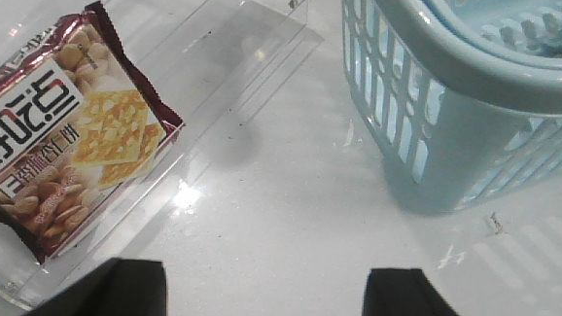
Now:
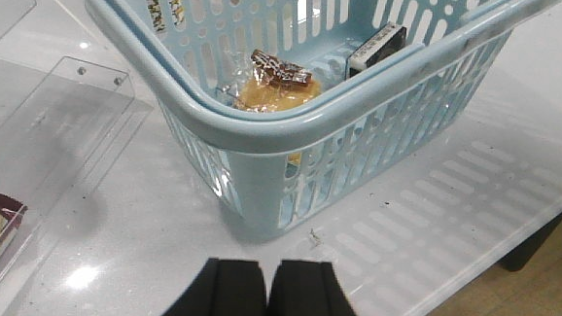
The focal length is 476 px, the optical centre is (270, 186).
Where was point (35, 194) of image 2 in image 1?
[194, 113]
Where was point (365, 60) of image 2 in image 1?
out of view
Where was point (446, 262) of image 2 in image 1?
out of view
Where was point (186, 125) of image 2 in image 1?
[420, 60]
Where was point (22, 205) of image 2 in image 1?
[182, 121]
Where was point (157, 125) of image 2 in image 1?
[326, 60]
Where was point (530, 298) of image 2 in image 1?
out of view
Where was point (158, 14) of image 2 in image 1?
out of view
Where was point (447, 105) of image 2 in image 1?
out of view
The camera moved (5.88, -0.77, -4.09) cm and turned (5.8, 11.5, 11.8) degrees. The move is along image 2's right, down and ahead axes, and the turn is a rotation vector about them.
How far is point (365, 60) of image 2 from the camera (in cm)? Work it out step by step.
Match in image 1: out of view, so can't triangulate
Depth ≈ 44.8 cm
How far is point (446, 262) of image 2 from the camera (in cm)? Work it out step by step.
Match in image 1: out of view, so can't triangulate
Depth ≈ 40.1 cm
